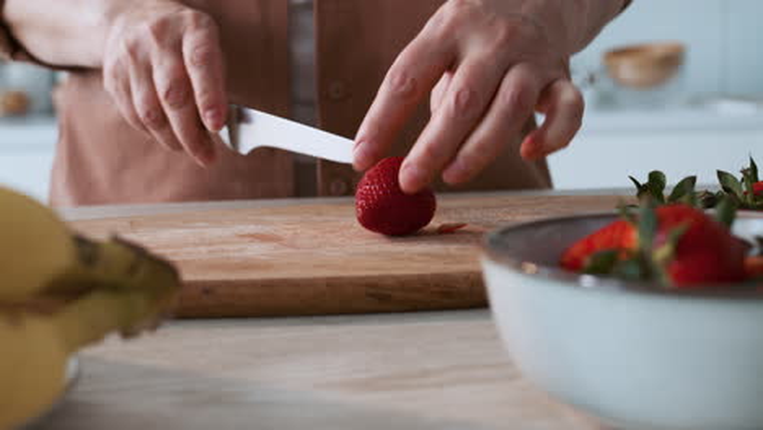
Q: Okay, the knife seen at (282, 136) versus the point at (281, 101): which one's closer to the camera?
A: the knife seen at (282, 136)
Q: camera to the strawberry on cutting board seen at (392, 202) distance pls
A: about 740 millimeters
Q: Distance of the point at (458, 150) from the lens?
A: about 742 millimeters
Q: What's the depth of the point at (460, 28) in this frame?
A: about 756 millimeters
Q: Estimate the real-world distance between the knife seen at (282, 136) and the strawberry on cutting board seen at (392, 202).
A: about 119 millimeters
